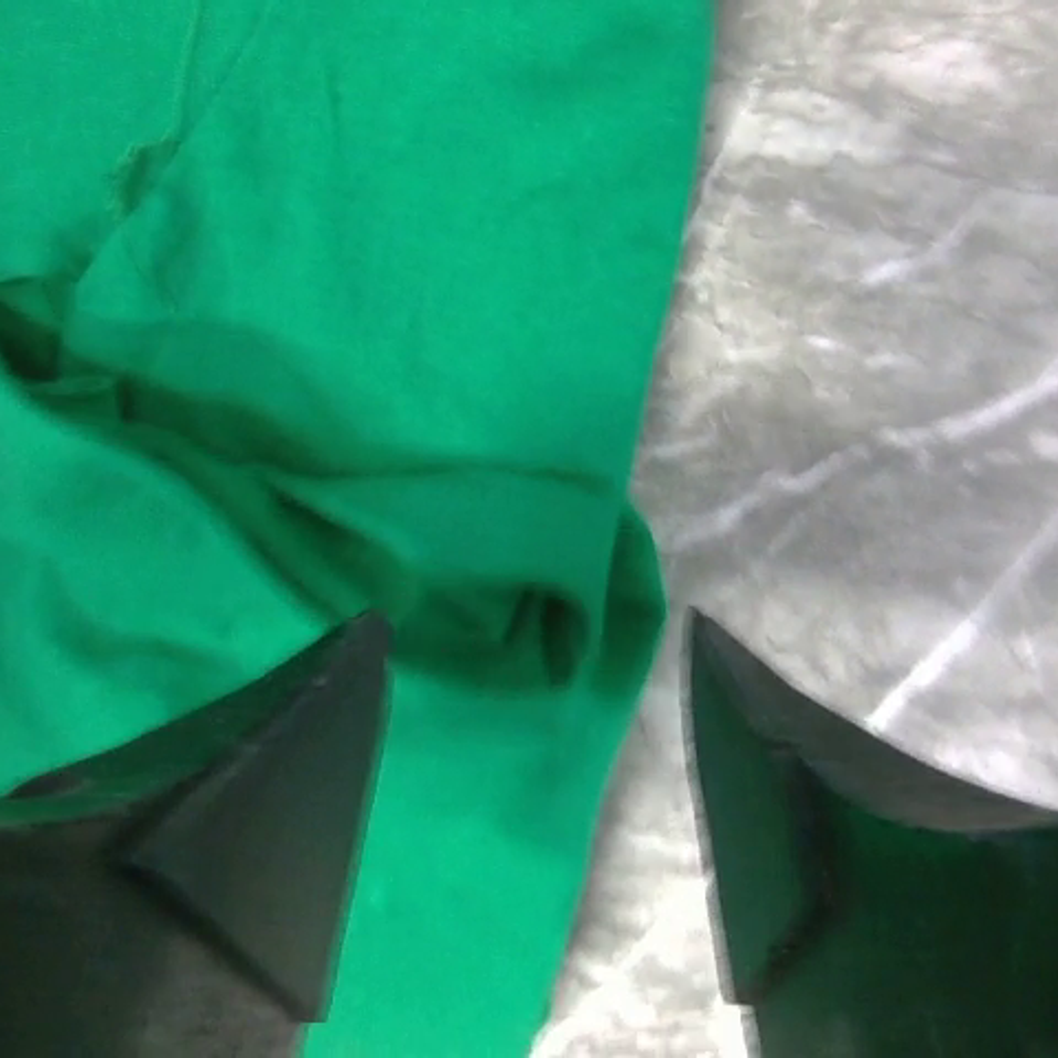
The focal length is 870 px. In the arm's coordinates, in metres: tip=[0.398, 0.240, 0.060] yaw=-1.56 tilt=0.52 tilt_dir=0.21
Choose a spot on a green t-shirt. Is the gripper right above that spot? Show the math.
Green t-shirt: pixel (283, 375)
Going straight down, the gripper lands at: (539, 614)
Error right in the image ≈ -0.052 m
Error up in the image ≈ 0.039 m
Image right, in the arm's axes = (cos(yaw), sin(yaw)) = (cos(-1.56), sin(-1.56)) = (0.011, -1.000)
Image up, in the arm's axes = (-sin(yaw), cos(yaw)) = (1.000, 0.011)
Move = error right · image right + error up · image up = -0.052 · (0.011, -1.000) + 0.039 · (1.000, 0.011) = (0.038, 0.052) m
Goal = tip + move = (0.398, 0.240) + (0.038, 0.052) = (0.436, 0.292) m
Distance to move = √(0.038² + 0.052²) = 0.064 m
Lined up (within 0.02 m)? 0.064 ≥ 0.02, so no
